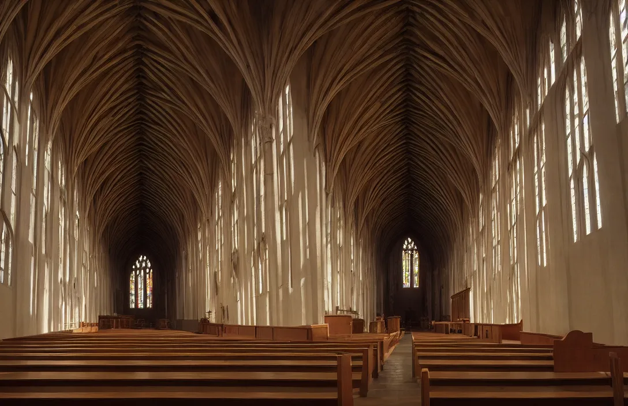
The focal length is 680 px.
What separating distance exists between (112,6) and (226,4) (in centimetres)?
434

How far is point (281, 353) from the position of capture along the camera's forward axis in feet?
24.3

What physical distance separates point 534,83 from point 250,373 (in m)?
15.4

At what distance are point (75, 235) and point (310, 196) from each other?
1540 cm

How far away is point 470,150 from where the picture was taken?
28766 millimetres

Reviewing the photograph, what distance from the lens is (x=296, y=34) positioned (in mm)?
20078

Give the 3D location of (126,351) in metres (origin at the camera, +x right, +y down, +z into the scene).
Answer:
(-2.32, 1.84, 8.40)

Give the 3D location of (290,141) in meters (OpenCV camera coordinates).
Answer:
(-0.81, -2.16, 23.56)

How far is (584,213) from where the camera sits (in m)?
14.5

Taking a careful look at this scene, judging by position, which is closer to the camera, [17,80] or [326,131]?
[17,80]

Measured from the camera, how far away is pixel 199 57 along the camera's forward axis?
23266 millimetres

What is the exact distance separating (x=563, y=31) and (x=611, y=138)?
16.0 ft

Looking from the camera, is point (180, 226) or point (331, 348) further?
point (180, 226)

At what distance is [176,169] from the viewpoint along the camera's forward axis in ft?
126

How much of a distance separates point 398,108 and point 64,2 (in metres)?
16.1

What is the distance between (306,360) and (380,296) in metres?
52.7

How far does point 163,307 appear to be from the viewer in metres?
63.1

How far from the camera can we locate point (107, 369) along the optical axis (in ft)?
21.0

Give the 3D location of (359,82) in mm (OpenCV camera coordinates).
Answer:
(1818, -4851, 27172)

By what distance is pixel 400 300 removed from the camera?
62.1 metres

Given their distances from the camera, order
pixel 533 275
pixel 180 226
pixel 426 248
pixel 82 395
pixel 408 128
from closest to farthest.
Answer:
pixel 82 395, pixel 533 275, pixel 408 128, pixel 180 226, pixel 426 248

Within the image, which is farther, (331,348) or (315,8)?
(315,8)

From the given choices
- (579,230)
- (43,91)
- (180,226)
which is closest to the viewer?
(579,230)
